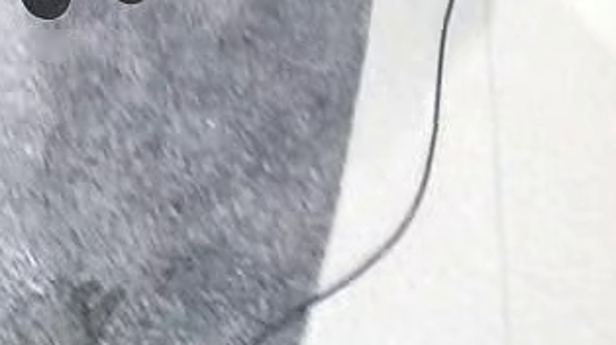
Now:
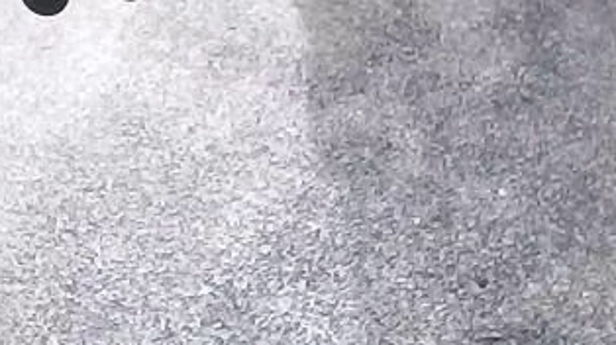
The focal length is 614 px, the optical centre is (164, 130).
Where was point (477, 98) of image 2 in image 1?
[206, 36]
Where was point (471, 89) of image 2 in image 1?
[202, 26]
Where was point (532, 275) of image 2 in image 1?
[222, 199]
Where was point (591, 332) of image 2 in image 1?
[261, 249]
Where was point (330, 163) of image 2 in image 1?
[55, 86]
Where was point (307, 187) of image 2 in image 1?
[32, 108]
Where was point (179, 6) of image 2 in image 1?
out of view
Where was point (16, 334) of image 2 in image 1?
out of view
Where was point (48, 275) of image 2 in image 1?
out of view
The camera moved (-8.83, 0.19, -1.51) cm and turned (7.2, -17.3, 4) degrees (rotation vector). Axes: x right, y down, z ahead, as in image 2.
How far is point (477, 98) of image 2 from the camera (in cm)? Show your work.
In image 1: (206, 36)
Lens distortion: small
Without the rotation = (206, 36) rotated by (-7.2, 17.3, -4) degrees = (396, 101)
Parallax in x = 396 - 477 = -81 px
Pixels from centre = 396 - 164 = 232 px
Depth = (focal length × move right - pixels from centre × move ahead) / parallax = (614 × (-8.83) - 232 × (-1.51)) / (-81) = (-5421.62 - (-350.32)) / (-81) = -5071.3 / (-81) = 62.6 cm
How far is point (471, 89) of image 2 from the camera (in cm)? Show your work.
In image 1: (202, 26)
Lens distortion: small
Without the rotation = (202, 26) rotated by (-7.2, 17.3, -4) degrees = (391, 91)
Parallax in x = 391 - 471 = -80 px
Pixels from centre = 391 - 164 = 227 px
Depth = (focal length × move right - pixels from centre × move ahead) / parallax = (614 × (-8.83) - 227 × (-1.51)) / (-80) = (-5421.62 - (-342.77)) / (-80) = -5078.85 / (-80) = 63.5 cm
